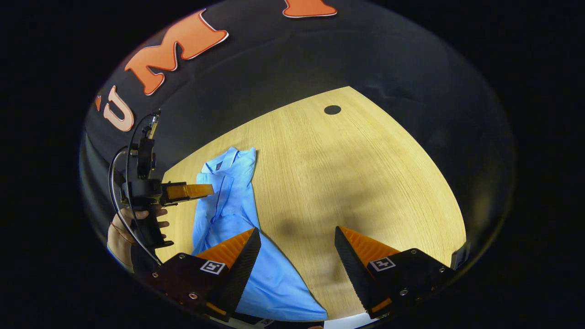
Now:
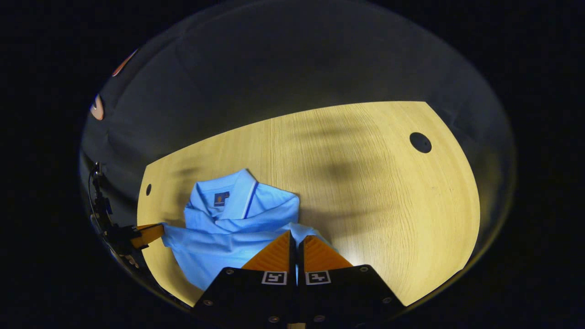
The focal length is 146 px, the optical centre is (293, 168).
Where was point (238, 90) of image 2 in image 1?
[224, 108]
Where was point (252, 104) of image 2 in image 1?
[233, 115]
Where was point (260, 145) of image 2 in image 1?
[240, 136]
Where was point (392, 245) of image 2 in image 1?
[309, 162]
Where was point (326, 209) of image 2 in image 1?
[269, 152]
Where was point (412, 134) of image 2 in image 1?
[326, 107]
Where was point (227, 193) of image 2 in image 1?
[222, 161]
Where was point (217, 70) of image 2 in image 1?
[211, 99]
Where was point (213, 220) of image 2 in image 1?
[213, 175]
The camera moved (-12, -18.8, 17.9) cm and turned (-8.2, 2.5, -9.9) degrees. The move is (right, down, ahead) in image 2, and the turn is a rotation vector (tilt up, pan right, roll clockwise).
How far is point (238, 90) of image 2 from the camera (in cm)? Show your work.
In image 1: (224, 108)
Lens distortion: too large to triangulate
Depth by eye ~ 22.5 cm
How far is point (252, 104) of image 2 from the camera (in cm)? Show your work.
In image 1: (233, 115)
Lens distortion: too large to triangulate
Depth by eye ~ 27.3 cm
